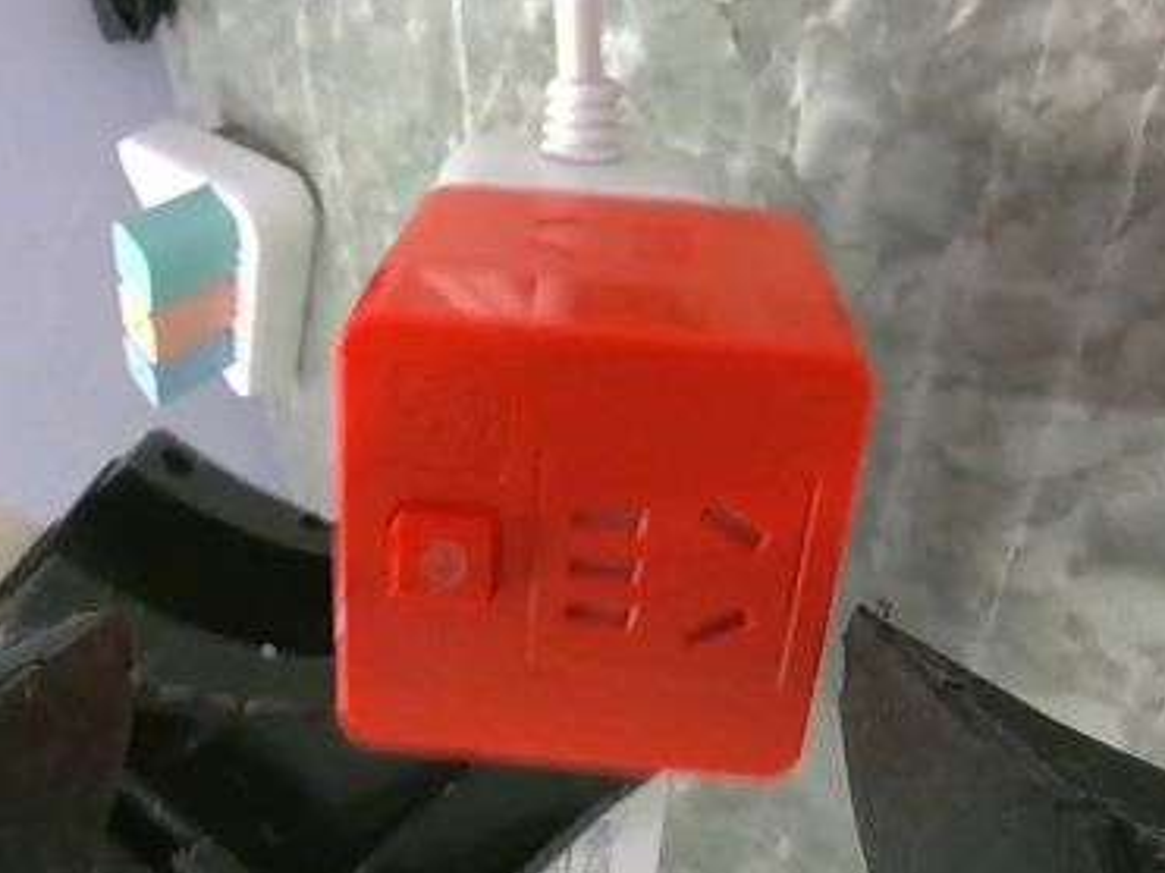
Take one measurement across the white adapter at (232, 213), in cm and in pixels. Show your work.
True span ≈ 11.4 cm
Edge pixels: (189, 125), (300, 350)
Apparent span = √((300 - 189)² + (350 - 125)²) = 251 px
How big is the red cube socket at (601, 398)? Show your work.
True span ≈ 7.8 cm
Edge pixels: (577, 768), (615, 198)
Apparent span = √((615 - 577)² + (768 - 198)²) = 571 px
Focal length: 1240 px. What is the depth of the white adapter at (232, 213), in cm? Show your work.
Depth = focal length × true span / apparent span = 1240 × 11.4 / 251 = 56.3 cm
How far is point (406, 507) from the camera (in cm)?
14.0
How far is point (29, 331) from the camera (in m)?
0.717
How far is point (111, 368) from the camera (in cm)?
74.1
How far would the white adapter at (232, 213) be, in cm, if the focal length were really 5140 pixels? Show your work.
Depth = focal length × true span / apparent span = 5140 × 11.4 / 251 = 233.5 cm
